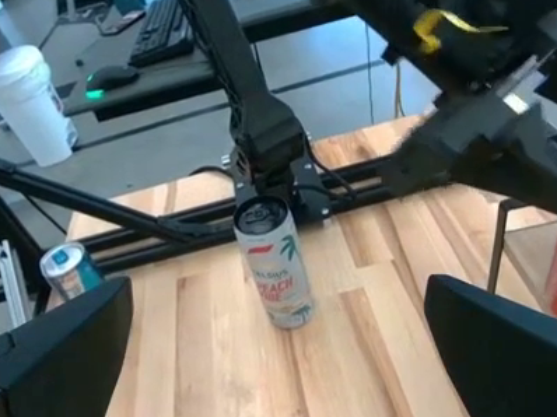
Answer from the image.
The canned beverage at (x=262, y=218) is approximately 2 in in width.
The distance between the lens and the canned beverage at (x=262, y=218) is 17 in.
